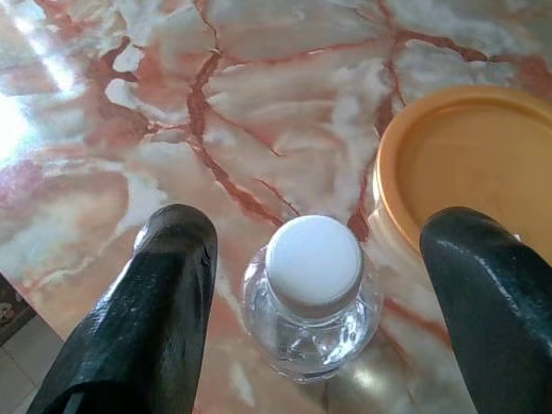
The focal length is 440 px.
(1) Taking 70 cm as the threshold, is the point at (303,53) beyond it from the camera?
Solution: no
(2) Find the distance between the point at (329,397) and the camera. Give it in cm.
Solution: 23.5
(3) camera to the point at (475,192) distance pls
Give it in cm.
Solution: 23.2
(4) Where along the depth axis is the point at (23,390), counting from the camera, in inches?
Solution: 36.9
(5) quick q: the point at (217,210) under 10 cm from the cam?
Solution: no
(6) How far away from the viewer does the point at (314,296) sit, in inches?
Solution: 4.9
